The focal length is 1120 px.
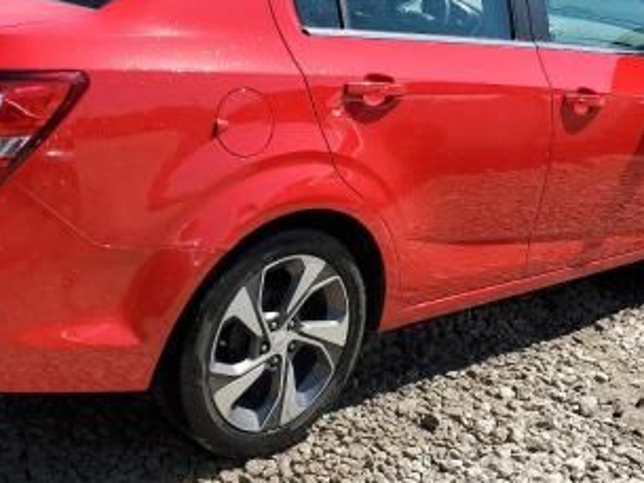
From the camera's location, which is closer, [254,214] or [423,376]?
[254,214]

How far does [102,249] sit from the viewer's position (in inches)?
105

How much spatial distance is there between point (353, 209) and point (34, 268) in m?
0.95

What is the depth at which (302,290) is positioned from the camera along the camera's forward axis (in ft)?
10.3

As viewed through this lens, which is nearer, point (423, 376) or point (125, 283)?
point (125, 283)

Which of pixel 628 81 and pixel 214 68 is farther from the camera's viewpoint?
pixel 628 81

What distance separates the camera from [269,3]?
2.96m

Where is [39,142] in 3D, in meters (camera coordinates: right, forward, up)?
(-0.64, 2.51, 0.22)

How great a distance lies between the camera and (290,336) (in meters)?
3.15

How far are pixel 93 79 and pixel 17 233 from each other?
0.39m

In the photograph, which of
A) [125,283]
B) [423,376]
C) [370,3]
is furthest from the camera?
[423,376]

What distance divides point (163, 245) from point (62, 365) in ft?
1.26

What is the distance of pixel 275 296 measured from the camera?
10.2 ft

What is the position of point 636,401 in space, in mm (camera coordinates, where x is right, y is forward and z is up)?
(1105, 3973, -562)

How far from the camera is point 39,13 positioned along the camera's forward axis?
2687mm

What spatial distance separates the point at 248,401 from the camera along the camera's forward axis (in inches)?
126

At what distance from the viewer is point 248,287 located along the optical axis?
2.98 meters

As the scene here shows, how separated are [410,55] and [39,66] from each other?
3.92 feet

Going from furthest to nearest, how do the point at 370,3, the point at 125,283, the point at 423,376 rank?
the point at 423,376, the point at 370,3, the point at 125,283

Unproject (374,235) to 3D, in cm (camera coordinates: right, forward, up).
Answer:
(15, 325, 2)

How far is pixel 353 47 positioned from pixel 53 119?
0.96 meters

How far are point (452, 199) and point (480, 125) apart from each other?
245mm

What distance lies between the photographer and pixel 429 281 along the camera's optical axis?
3.54 m
